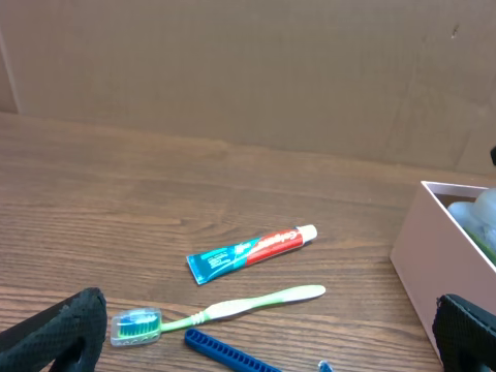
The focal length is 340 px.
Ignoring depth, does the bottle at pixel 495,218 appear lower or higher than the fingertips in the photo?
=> higher
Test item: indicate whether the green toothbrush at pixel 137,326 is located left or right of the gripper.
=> left
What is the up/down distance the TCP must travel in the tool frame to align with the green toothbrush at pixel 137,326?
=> 130mm down
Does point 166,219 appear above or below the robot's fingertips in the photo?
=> above
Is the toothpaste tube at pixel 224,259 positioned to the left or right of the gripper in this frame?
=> left
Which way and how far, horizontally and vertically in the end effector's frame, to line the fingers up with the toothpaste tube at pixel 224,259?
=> 48mm left, then 139mm down
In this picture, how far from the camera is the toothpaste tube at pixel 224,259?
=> 333mm
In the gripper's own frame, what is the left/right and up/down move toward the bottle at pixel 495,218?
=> 181mm right, then 70mm down
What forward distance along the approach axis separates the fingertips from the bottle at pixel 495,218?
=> 162mm
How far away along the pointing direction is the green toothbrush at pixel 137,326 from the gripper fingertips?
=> 107mm
